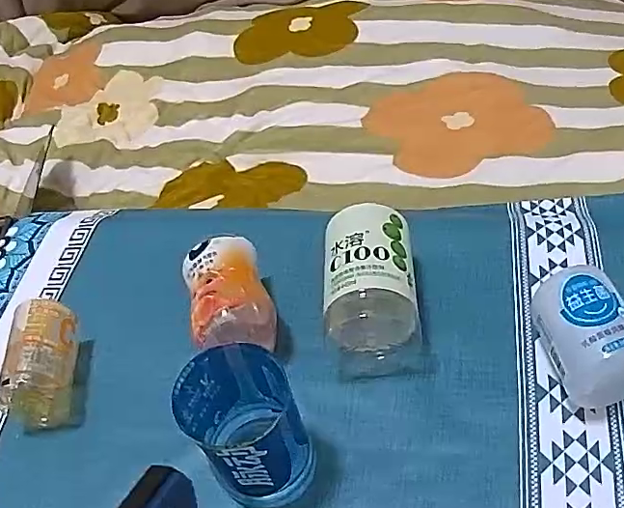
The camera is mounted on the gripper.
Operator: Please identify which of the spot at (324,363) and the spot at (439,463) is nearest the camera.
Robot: the spot at (439,463)
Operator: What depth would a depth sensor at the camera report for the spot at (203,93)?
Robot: 1100 millimeters
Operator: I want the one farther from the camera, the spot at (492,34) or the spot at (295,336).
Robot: the spot at (492,34)
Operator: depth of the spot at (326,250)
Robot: 416 millimeters
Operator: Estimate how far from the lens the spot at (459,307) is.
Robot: 416 millimeters
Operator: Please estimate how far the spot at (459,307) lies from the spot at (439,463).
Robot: 123 millimeters
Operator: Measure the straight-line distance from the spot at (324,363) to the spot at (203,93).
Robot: 824 millimeters
